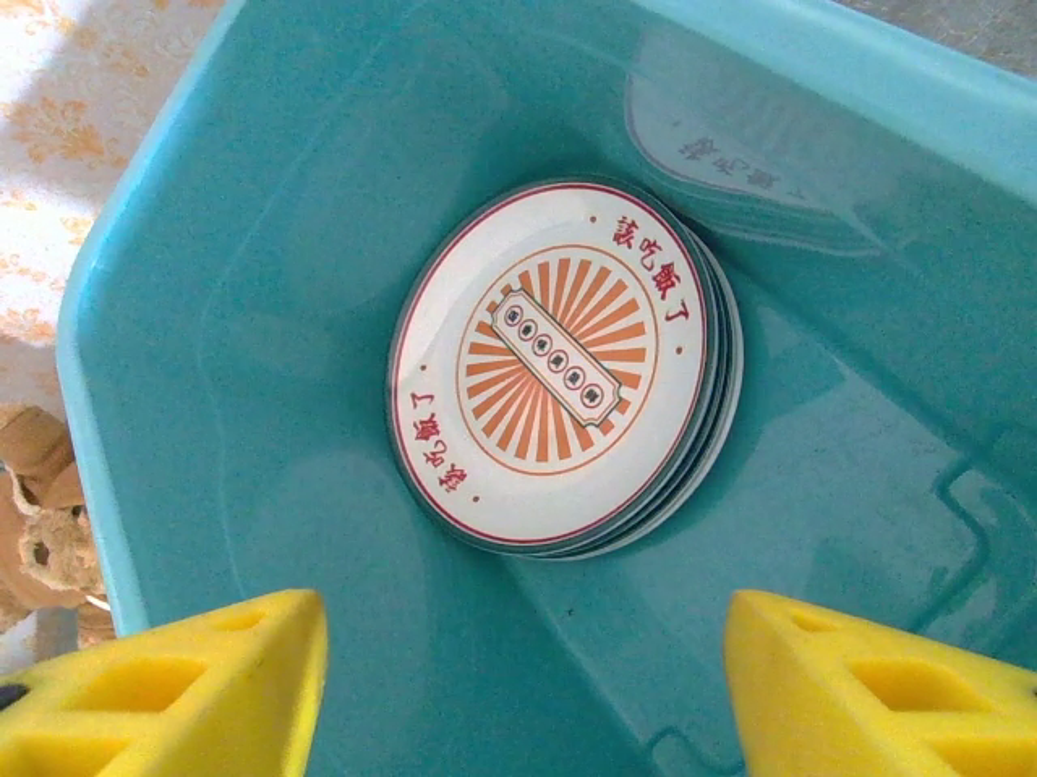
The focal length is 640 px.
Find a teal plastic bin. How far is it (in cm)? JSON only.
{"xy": [851, 162], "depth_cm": 12.4}
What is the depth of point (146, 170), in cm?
24.4
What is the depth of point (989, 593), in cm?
21.7
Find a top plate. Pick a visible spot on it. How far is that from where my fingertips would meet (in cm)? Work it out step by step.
Where the fingertips would meet: pixel (527, 621), depth ~ 9.3 cm
Top plate: pixel (548, 363), depth ~ 30.4 cm
Forward = object depth - fingertip depth = 30.4 - 9.3 = 21.1 cm
Right of the fingertips ~ 1.1 cm
Down from the fingertips ~ -4.5 cm
Straight-line distance = sqrt(forward**2 + right**2 + down**2) = sqrt(21.1**2 + 1.1**2 + (-4.5)**2) = 21.6 cm
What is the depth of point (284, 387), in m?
0.304
